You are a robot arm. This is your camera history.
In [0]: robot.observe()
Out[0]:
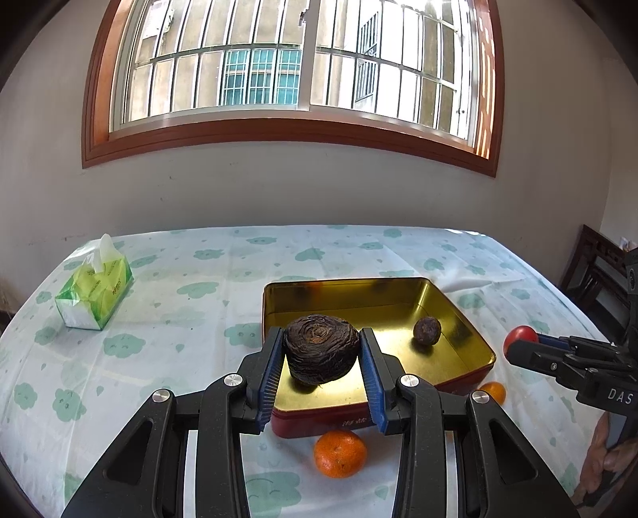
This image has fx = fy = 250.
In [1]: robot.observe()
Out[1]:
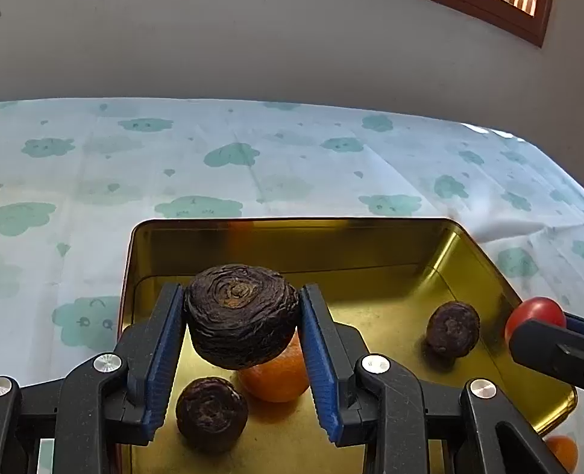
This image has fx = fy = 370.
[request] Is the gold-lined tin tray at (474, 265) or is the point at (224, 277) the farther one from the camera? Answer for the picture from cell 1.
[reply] the gold-lined tin tray at (474, 265)
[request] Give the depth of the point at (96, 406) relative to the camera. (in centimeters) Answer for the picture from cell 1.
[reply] 6.3 cm
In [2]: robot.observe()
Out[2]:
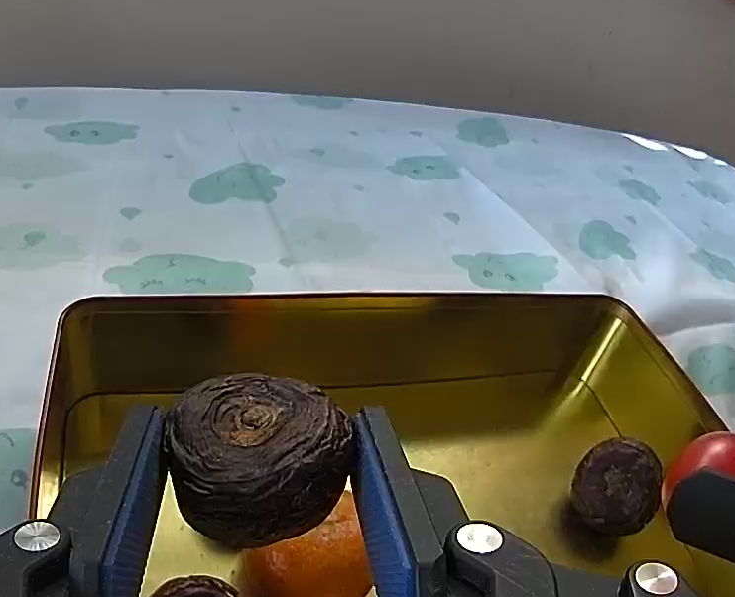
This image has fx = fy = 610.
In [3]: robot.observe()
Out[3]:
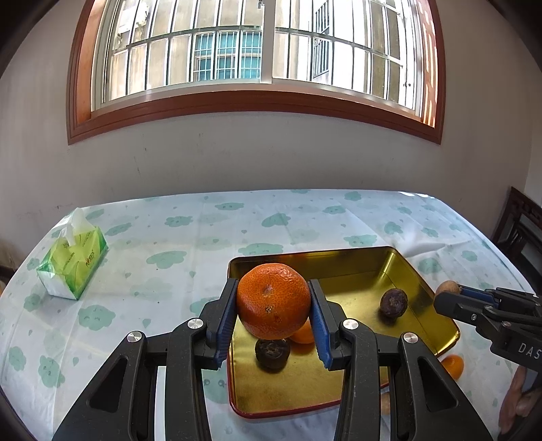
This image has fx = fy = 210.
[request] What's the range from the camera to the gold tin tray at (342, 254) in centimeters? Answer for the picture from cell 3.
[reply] 26.8 cm
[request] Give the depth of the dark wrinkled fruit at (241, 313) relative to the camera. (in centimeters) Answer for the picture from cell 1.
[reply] 11.0 cm
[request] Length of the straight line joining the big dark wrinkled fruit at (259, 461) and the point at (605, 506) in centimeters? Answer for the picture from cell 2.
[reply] 16.0 cm
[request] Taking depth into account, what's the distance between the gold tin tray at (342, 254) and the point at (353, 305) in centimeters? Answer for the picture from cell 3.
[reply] 7.0 cm
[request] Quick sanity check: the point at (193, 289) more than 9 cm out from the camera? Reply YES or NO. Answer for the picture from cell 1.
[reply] YES
